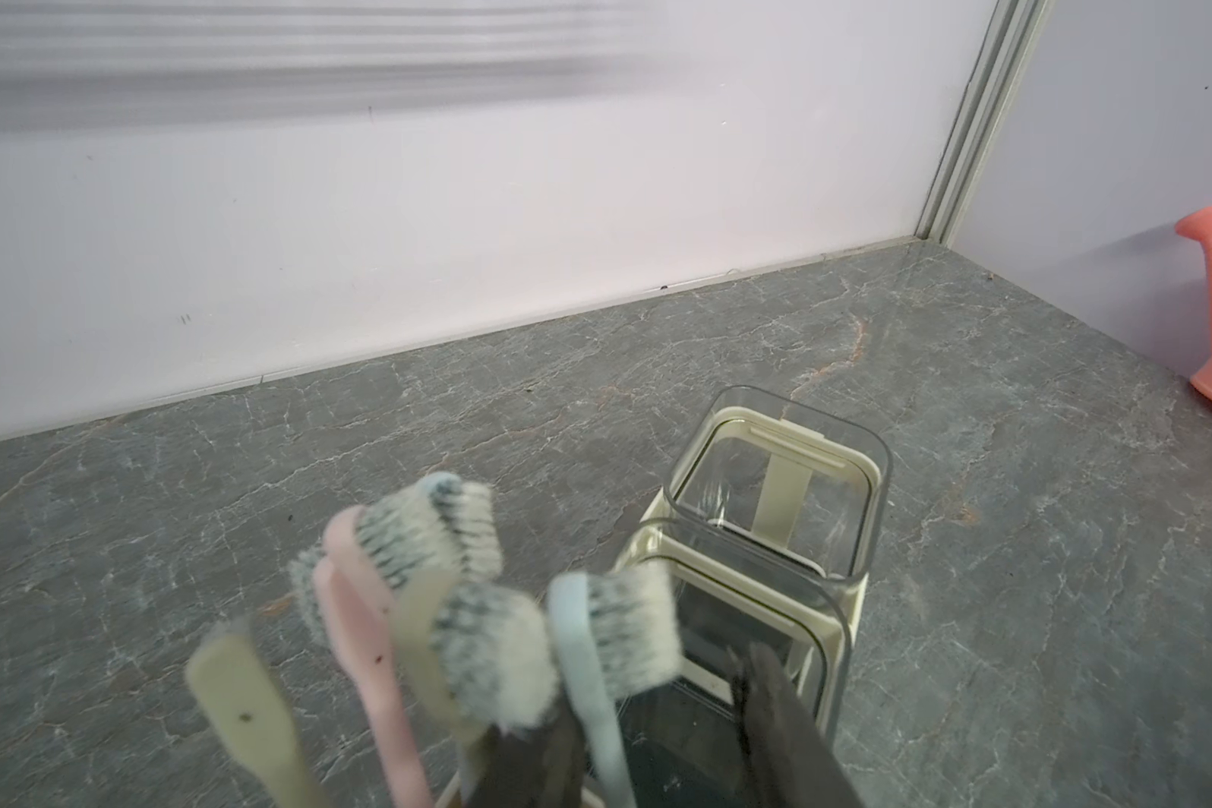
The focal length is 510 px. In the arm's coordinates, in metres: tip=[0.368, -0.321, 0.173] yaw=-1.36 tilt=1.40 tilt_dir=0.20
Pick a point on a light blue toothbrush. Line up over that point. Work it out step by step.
Light blue toothbrush: at (585, 673)
Going straight down, the gripper lands at: (651, 678)
Error right in the picture ≈ -0.011 m
Error up in the picture ≈ -0.011 m
Picture right, in the arm's axes = (cos(yaw), sin(yaw)) = (cos(-1.36), sin(-1.36)) = (0.209, -0.978)
Picture up, in the arm's axes = (-sin(yaw), cos(yaw)) = (0.978, 0.209)
Move = error right × picture right + error up × picture up = -0.011 × (0.209, -0.978) + (-0.011) × (0.978, 0.209) = (-0.013, 0.008) m
Target = tip + move = (0.368, -0.321) + (-0.013, 0.008) = (0.355, -0.313) m
Distance to move = √((-0.013)² + 0.008²) = 0.015 m
Lined up before the move (within 0.02 m)? 0.015 < 0.02, so yes
